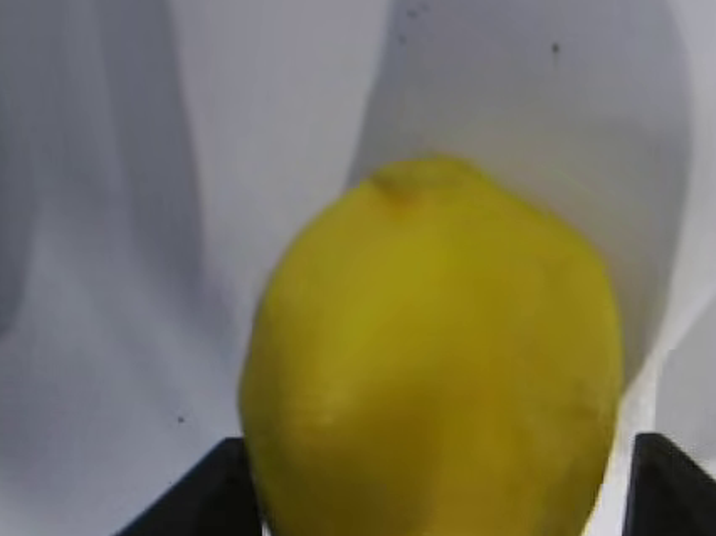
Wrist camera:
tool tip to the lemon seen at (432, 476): 0.8 inches.
